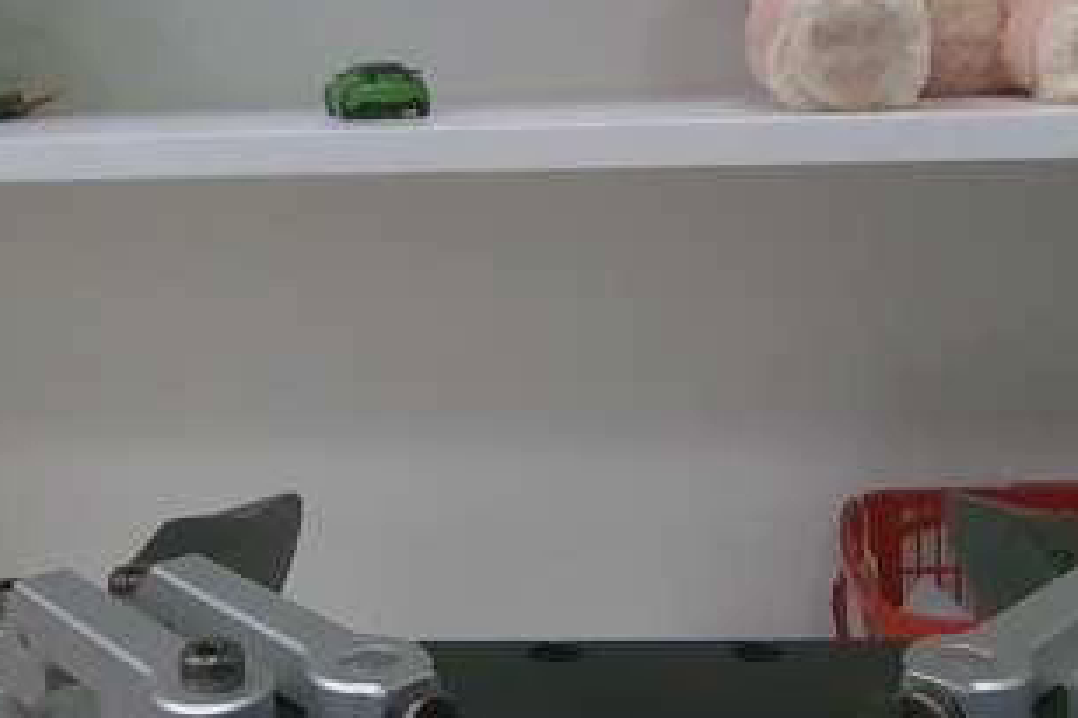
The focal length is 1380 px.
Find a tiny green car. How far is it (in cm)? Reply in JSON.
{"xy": [365, 89], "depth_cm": 60.2}
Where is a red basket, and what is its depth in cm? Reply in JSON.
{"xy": [894, 534], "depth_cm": 76.8}
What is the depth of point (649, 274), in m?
0.784
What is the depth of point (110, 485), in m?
0.846
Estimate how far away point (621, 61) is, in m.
0.771
